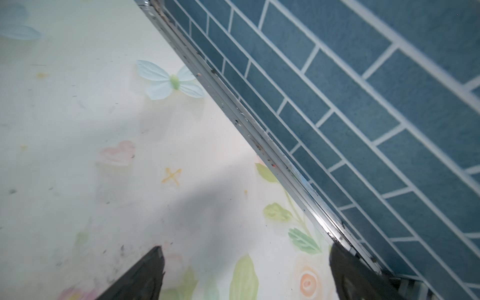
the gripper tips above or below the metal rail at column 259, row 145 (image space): Below.
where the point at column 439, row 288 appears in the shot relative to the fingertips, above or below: Below.
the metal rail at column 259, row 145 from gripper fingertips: 21 centimeters.
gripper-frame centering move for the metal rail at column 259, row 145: Right by 3 centimeters and down by 3 centimeters.
